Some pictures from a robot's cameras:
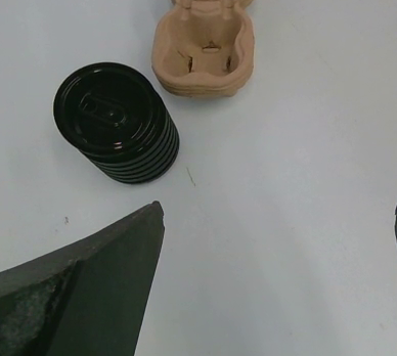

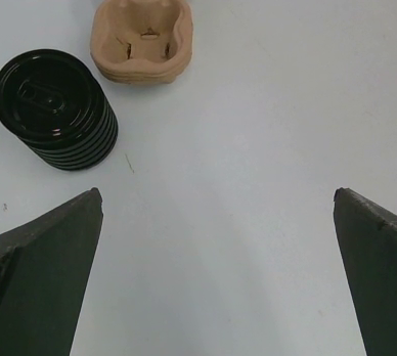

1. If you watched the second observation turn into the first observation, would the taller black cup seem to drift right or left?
Right
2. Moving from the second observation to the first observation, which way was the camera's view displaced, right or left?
Left
